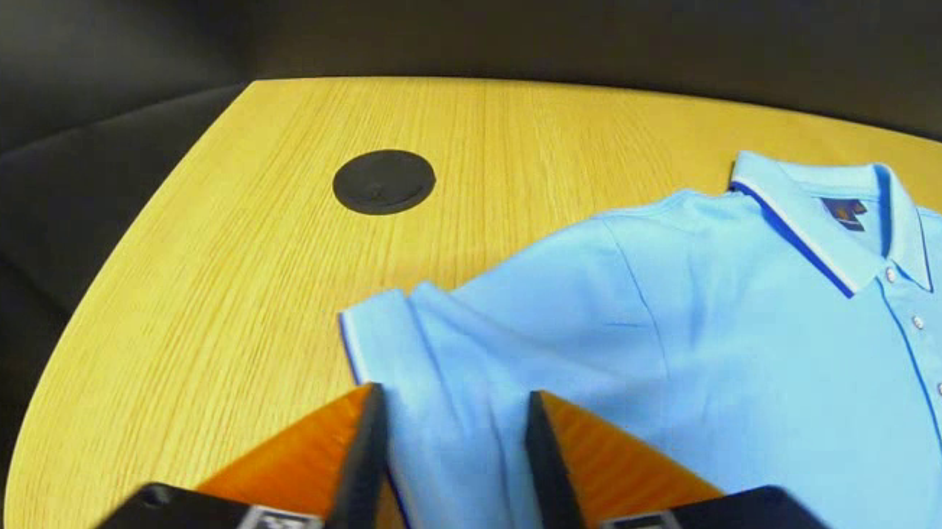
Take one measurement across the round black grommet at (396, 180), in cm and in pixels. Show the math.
True span ~ 5.6 cm
Opposite edges: (333, 189), (433, 176)
Apparent span = sqrt((433 - 333)**2 + (189 - 176)**2) = 101 px
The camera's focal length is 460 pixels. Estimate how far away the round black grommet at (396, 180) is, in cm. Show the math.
Depth = focal length * true span / apparent span = 460 * 5.6 / 101 = 25.5 cm
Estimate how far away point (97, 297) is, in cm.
18.5
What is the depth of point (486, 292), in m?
0.186
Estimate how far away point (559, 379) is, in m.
0.156
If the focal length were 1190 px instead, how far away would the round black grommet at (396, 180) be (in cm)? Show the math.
Depth = focal length * true span / apparent span = 1190 * 5.6 / 101 = 66.0 cm
